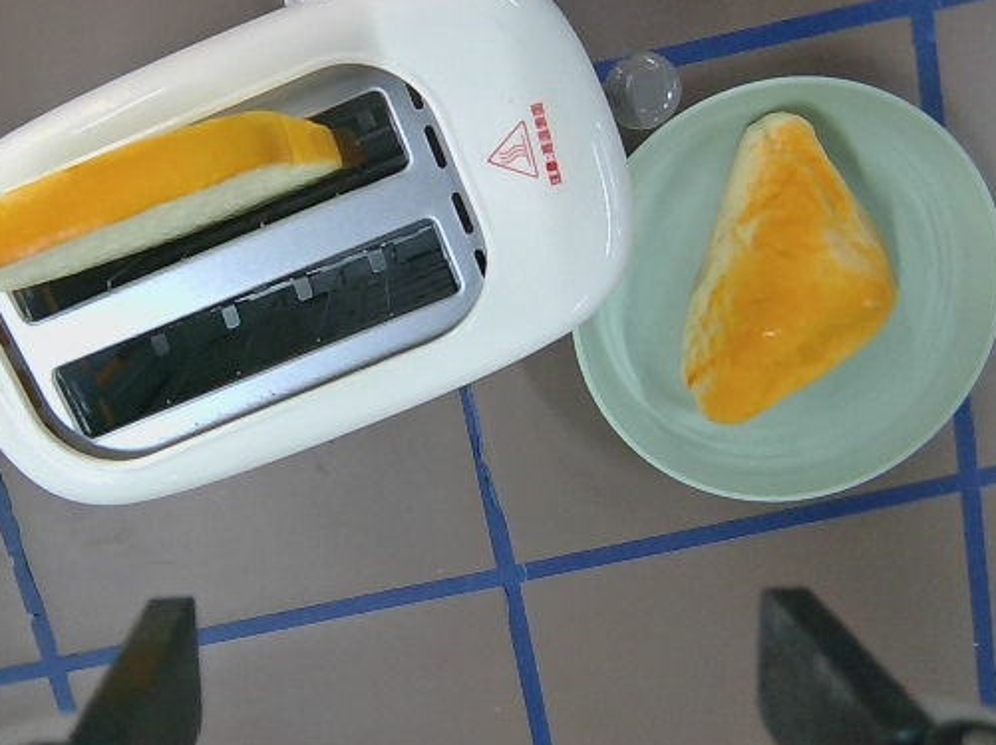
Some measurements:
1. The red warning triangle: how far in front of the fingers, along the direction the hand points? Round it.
5 in
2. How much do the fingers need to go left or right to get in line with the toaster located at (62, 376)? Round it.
5 in to the left
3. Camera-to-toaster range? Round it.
12 in
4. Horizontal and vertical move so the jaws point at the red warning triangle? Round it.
1 in to the right, 3 in up
